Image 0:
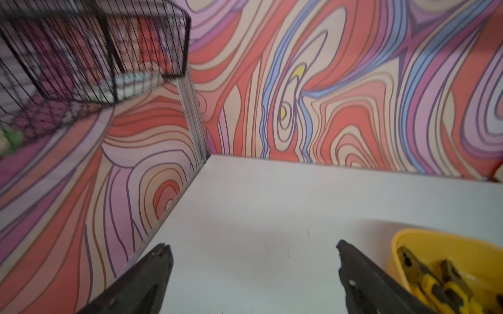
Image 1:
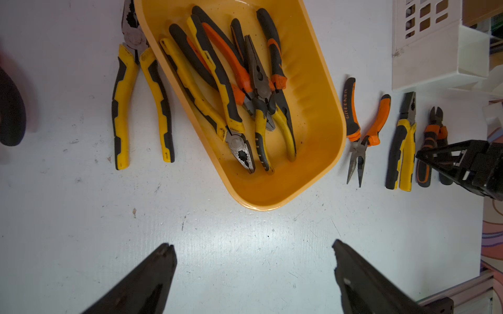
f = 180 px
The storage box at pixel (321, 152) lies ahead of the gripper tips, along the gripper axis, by 0.156 m.
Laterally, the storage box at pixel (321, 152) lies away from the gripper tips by 0.096 m to the right.
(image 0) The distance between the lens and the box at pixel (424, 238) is 0.270 m.
